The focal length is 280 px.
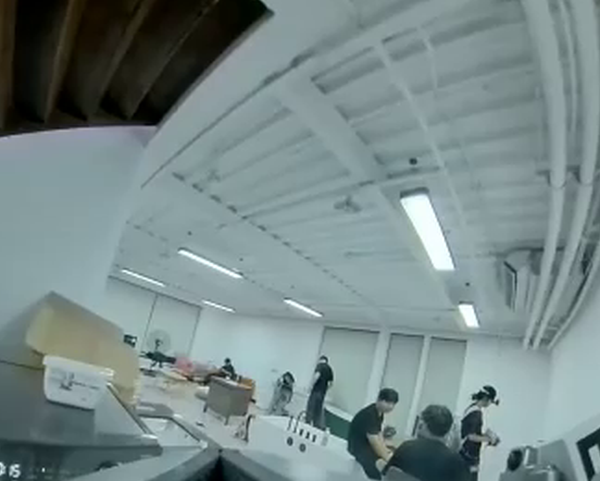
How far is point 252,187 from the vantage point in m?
2.776

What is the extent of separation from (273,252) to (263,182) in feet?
4.469

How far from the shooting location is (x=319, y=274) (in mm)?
4233

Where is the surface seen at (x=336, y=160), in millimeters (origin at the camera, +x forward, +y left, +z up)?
(2271, -285, 617)

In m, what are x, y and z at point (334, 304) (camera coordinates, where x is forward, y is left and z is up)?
(5.057, -0.638, -1.115)

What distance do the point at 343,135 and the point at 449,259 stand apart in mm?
1418

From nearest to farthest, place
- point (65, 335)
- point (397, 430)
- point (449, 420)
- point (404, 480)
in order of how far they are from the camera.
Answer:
point (65, 335)
point (404, 480)
point (449, 420)
point (397, 430)

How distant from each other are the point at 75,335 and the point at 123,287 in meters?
4.784

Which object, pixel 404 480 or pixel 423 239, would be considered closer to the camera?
pixel 404 480

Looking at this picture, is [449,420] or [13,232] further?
[449,420]

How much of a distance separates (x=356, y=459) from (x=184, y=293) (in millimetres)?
4046

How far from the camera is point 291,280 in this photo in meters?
4.615

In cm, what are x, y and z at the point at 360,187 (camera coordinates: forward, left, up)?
(217.6, -44.1, 38.8)

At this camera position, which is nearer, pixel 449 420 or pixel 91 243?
pixel 91 243

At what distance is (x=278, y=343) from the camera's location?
501.7 centimetres

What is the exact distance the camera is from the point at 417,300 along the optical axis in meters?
4.525

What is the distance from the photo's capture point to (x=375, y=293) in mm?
4705

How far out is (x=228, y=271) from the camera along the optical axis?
4.312 m

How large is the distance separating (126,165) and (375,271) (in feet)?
10.468

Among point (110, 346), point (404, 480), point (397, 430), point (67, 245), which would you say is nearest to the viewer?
point (110, 346)

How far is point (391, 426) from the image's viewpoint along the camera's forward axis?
434.3cm

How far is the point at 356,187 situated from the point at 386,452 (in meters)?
2.567

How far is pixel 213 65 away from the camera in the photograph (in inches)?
56.15
